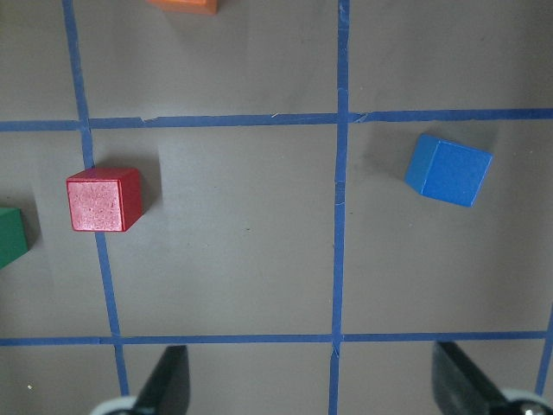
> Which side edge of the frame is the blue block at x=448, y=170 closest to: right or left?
right
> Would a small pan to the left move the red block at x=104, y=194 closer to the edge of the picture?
no
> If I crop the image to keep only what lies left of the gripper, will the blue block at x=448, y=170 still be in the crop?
no
